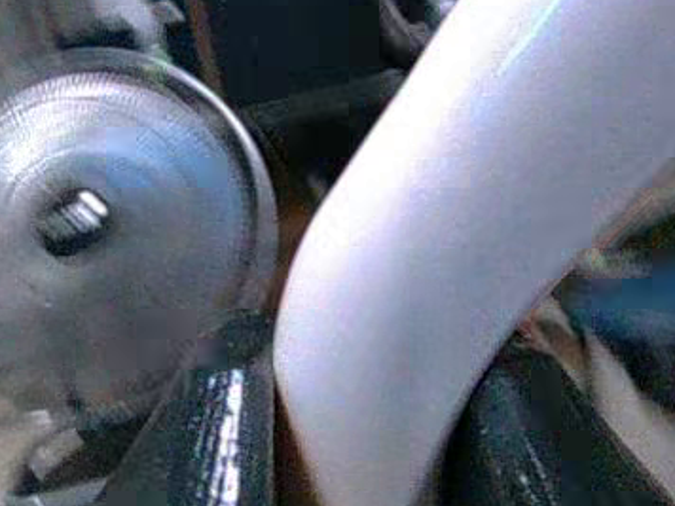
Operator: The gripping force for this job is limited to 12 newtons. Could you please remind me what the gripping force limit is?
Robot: 12 newtons.
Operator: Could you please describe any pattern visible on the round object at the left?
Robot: It has fine concentric rings with small ridges or lines around its outer part.
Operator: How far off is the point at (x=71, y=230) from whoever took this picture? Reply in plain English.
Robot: I'd say 84 centimeters.
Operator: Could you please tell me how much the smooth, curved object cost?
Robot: I'm sorry, but its price can't be told from this photo.
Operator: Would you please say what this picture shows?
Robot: It shows a close-up of a smooth, whitish curved object between two dark gripper fingers, with a round, greyish, shiny disc at the left and a blurry, cluttered background.
